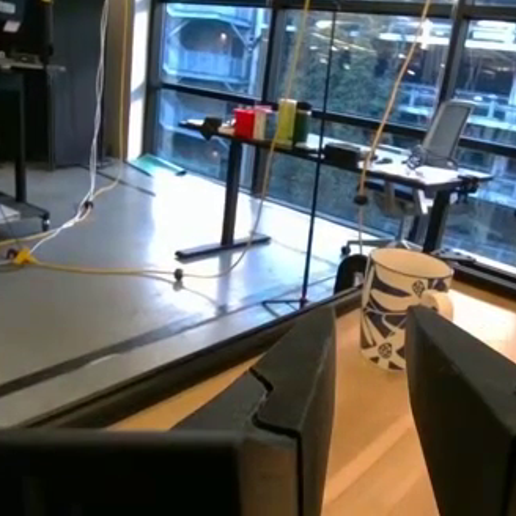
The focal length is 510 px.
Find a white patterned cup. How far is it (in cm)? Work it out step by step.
Pixel: (406, 274)
Edge pixels: (402, 371), (409, 250)
Span in pixels = √((409 − 402)² + (371 − 250)²) = 121 px
Real span ≈ 12.5 cm
Depth = focal length × real span ÷ span in pixels = 510 × 12.5 ÷ 121 = 52.7 cm
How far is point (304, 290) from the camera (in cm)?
270.1
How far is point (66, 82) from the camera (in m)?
3.923
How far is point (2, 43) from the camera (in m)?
2.735
